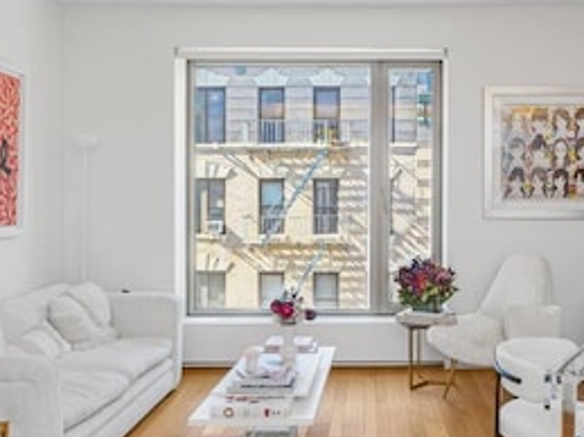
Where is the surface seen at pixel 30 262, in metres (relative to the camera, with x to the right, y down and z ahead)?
(-1.82, 0.32, 5.01)

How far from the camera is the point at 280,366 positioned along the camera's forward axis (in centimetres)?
356

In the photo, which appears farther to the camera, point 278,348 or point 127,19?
point 127,19

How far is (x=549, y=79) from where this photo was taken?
5134mm

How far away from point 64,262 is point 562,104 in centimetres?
411

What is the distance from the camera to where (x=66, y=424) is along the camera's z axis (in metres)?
3.21

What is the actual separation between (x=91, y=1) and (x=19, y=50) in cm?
79

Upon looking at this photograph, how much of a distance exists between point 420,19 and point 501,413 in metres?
3.48

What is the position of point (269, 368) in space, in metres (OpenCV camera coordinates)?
(-0.10, 0.78, 3.49)

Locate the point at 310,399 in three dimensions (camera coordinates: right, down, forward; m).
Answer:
(0.11, 0.93, 3.41)

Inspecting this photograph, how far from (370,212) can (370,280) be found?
0.58m

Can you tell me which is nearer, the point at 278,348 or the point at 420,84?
the point at 278,348

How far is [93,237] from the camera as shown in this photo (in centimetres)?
552

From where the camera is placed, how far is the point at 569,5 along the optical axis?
506 centimetres

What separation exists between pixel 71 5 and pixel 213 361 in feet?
9.81

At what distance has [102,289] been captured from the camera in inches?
208

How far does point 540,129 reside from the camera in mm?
5168

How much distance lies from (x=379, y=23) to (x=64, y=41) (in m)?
2.46

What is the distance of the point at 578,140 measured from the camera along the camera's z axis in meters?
5.14

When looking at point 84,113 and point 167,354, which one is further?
point 84,113

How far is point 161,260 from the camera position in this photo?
5.46 meters
